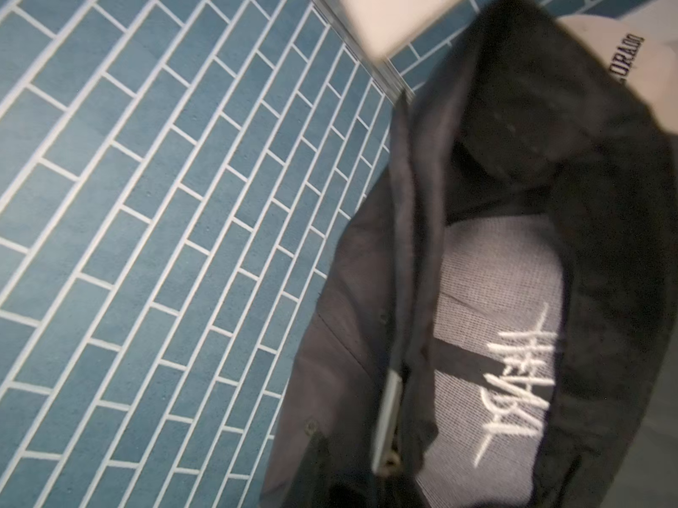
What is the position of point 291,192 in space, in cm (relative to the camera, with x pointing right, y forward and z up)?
(-8.5, 52.4, 10.0)

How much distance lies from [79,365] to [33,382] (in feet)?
0.127

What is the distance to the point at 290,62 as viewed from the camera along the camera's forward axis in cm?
53.6

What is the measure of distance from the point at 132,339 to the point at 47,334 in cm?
7.9

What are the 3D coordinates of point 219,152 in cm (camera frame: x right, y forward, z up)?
(-18.5, 45.8, 14.5)

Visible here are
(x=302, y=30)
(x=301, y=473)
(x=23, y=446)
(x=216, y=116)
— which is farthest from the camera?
(x=302, y=30)

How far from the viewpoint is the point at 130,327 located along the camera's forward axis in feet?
1.223

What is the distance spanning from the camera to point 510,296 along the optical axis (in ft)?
0.458

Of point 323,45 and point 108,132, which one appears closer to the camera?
point 108,132

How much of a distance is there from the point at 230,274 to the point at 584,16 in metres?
0.528

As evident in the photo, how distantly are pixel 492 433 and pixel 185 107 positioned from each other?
1.670 ft

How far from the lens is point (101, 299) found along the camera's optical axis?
0.359 m

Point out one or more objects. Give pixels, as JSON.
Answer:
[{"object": "pale bar", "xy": [387, 414]}, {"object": "strap", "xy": [401, 281]}]

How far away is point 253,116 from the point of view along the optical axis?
1.615ft

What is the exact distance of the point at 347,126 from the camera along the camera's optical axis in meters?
0.600

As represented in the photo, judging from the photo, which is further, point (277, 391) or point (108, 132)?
point (277, 391)

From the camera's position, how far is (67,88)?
36.7 cm

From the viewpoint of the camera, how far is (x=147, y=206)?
1.307 ft
